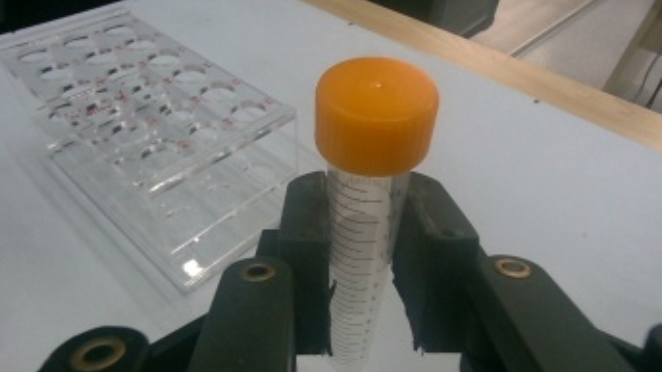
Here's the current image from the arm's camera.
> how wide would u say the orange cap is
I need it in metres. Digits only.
0.017
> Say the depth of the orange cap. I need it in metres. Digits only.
0.060
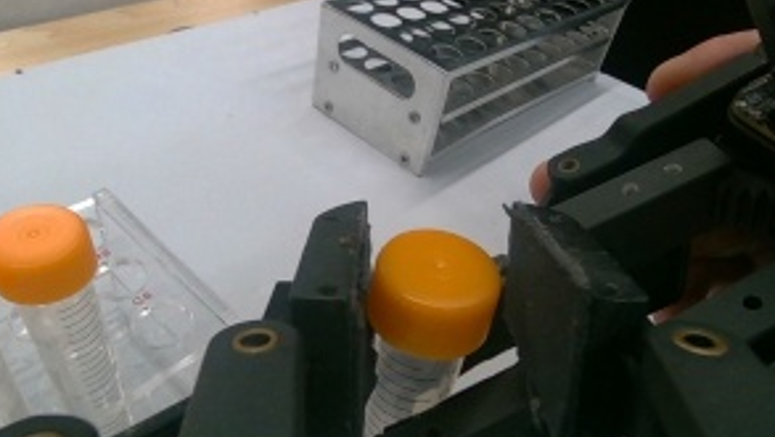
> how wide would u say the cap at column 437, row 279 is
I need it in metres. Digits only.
0.019
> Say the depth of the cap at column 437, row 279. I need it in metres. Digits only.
0.089
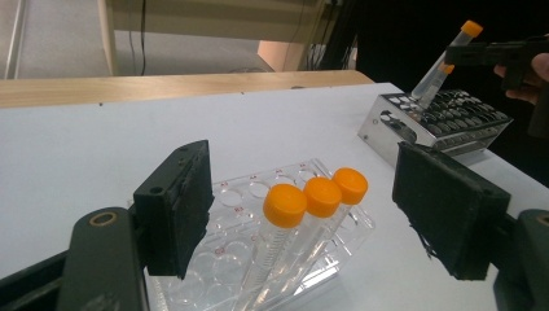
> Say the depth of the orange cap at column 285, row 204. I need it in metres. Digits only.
0.136
